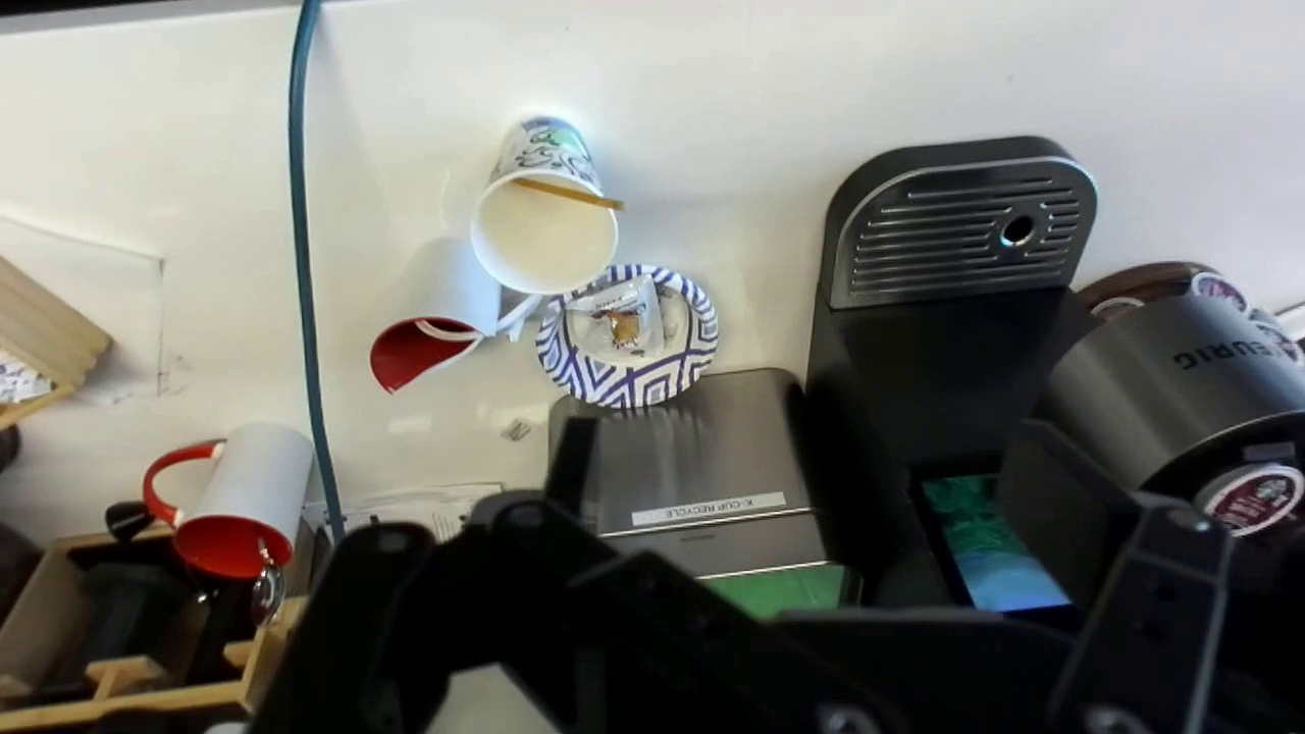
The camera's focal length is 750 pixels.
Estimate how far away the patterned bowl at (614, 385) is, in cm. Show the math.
Actual size ~ 14.9 cm
Edges: (536, 336), (717, 336)
Size in pixels = 717 - 536 = 181 px
Distance from the camera = focal length * actual size / size in pixels = 750 * 14.9 / 181 = 61.7 cm
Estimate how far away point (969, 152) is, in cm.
54.7
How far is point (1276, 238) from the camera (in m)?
0.65
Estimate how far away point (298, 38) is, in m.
0.46
